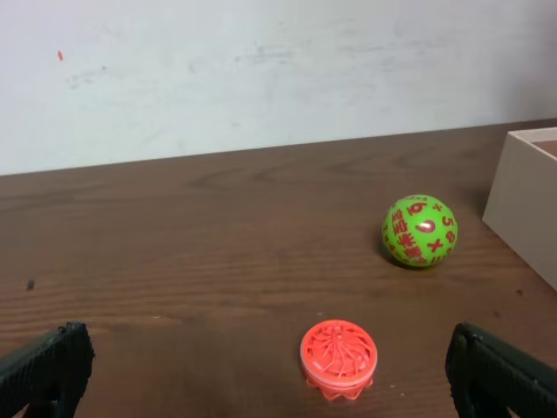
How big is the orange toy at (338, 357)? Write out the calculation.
Real size: about 5.2 cm
Endpoints: (338, 319), (338, 395)
Size in pixels = 395 - 319 = 76 px
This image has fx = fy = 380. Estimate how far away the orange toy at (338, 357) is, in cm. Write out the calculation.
Depth = focal length * real size / size in pixels = 380 * 5.2 / 76 = 26.0 cm
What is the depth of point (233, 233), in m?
0.422
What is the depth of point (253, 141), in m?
0.599
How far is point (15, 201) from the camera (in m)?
0.518
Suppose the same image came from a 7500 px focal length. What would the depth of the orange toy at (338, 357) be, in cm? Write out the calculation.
Depth = focal length * real size / size in pixels = 7500 * 5.2 / 76 = 513.2 cm
